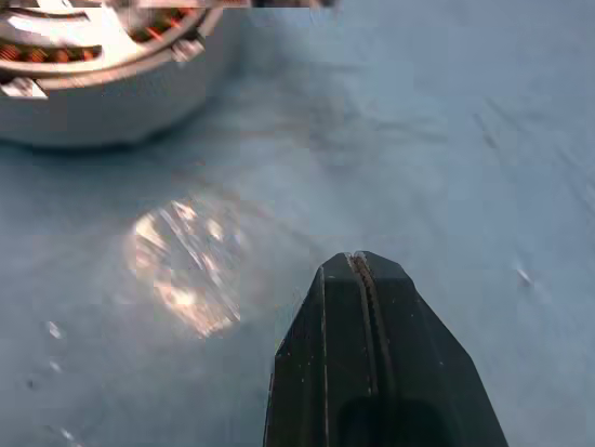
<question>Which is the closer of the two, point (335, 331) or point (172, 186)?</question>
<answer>point (335, 331)</answer>
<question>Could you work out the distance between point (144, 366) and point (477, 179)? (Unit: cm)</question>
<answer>12.3</answer>
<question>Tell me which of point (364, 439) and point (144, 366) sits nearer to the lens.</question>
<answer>point (364, 439)</answer>
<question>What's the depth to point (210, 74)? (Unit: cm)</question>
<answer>13.0</answer>
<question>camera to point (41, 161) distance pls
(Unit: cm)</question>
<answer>12.7</answer>
